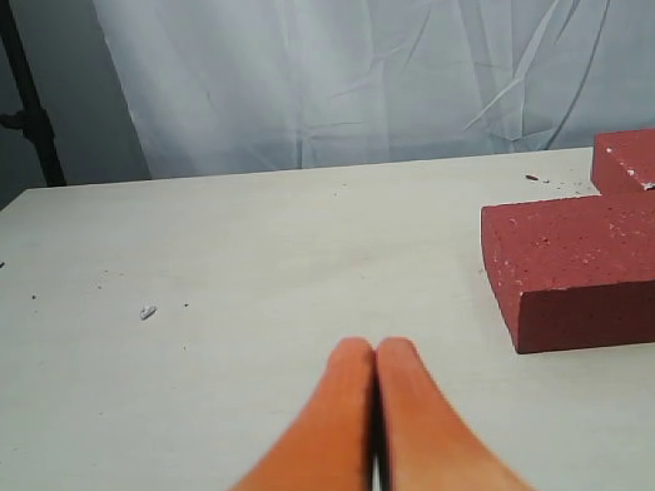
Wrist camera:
left or right the askew brick located at (x=618, y=268):
right
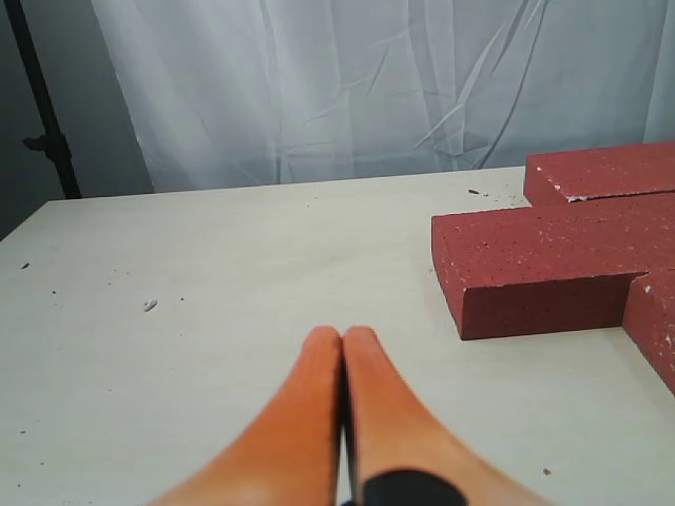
left or right the askew brick located at (x=650, y=308):
right
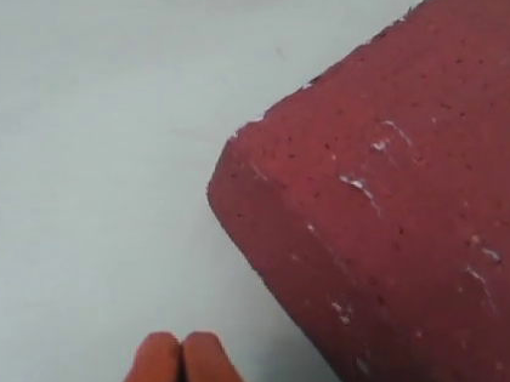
left or right the askew brick located at (x=390, y=199):
right
